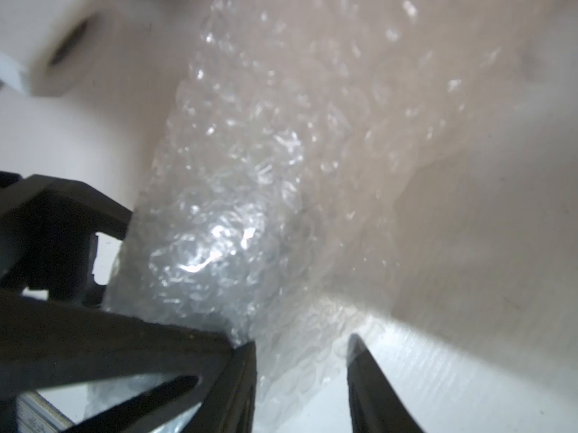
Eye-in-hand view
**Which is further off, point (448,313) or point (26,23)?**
Point (448,313)

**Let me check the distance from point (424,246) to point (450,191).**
About 1.0 inches

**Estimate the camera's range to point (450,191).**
About 3.8 inches

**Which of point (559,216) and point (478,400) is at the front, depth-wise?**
Point (559,216)

